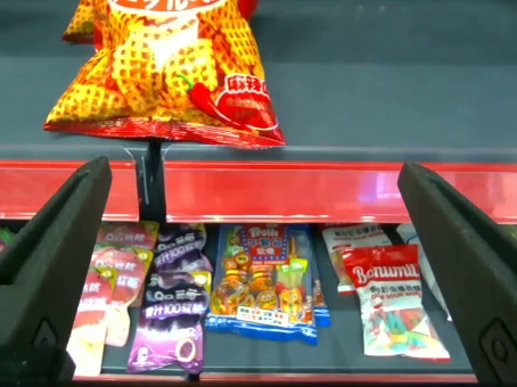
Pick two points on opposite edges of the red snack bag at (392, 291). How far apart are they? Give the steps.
Real span ~ 17.3 cm
Opposite edges: (382, 247), (407, 355)
Span in pixels = sqrt((407 - 382)**2 + (355 - 247)**2) = 111 px
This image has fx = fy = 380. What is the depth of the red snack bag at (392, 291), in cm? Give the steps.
Distance = focal length * real span / span in pixels = 380 * 17.3 / 111 = 59.2 cm
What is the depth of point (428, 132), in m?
0.25
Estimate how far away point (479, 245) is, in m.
0.09
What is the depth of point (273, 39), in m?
0.36
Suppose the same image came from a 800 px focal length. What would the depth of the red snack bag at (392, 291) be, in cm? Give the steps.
Distance = focal length * real span / span in pixels = 800 * 17.3 / 111 = 124.7 cm
